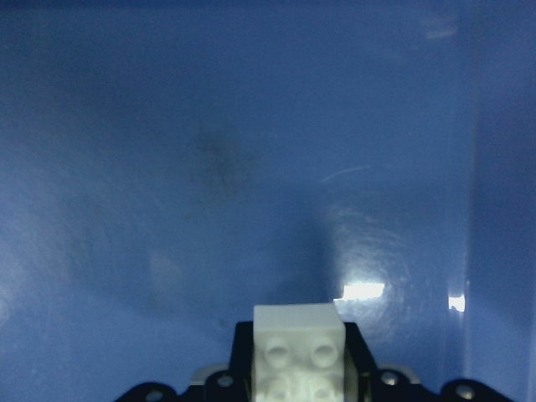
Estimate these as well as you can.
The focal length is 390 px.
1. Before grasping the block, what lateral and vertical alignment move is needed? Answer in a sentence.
The lateral and vertical move bringing the gripper in line with the block is 2 mm to the left and 12 mm up.
